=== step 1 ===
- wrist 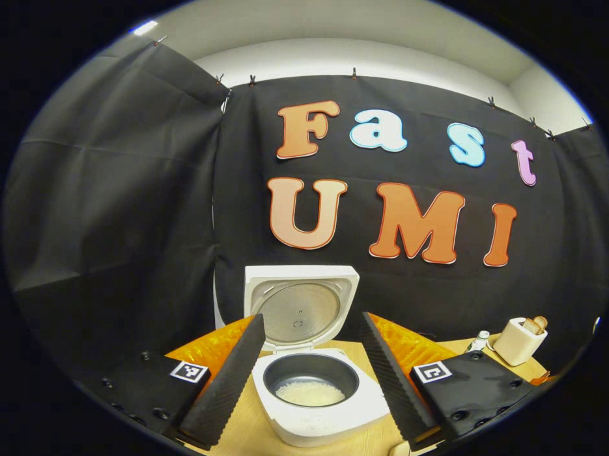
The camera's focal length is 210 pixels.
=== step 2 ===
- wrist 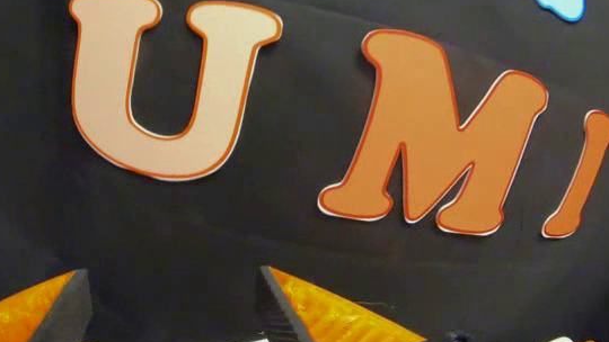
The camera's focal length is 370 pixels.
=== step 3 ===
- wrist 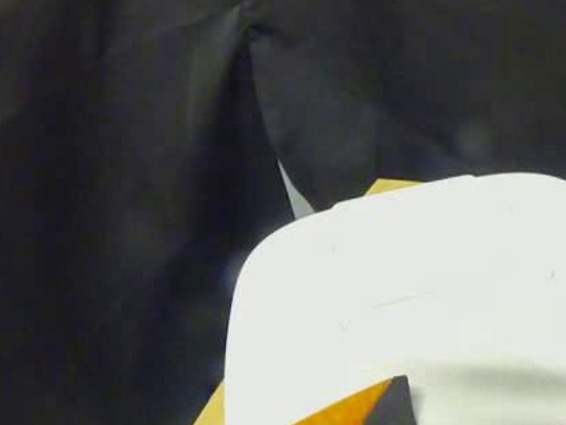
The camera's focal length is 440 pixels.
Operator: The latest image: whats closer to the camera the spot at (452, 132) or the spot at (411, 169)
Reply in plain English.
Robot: Going with the spot at (452, 132).
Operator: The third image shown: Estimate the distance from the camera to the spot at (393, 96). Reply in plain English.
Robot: The spot at (393, 96) sits about 72.0 cm away.
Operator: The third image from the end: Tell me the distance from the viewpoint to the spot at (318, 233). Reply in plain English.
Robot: 81.4 cm or so.
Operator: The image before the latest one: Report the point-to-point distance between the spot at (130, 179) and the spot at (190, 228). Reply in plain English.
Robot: The distance is about 13.2 cm.
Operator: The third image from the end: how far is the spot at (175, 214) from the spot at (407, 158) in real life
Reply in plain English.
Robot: 93.7 cm
